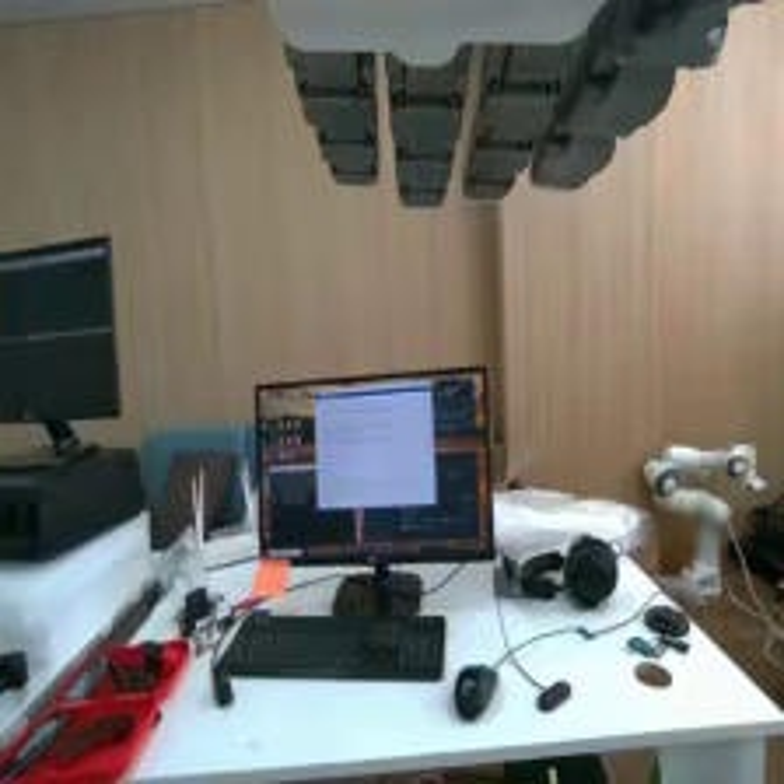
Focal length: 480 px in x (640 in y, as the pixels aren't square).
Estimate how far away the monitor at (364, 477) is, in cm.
110.8
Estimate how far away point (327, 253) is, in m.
2.81
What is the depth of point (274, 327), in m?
2.84
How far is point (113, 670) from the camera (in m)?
0.93
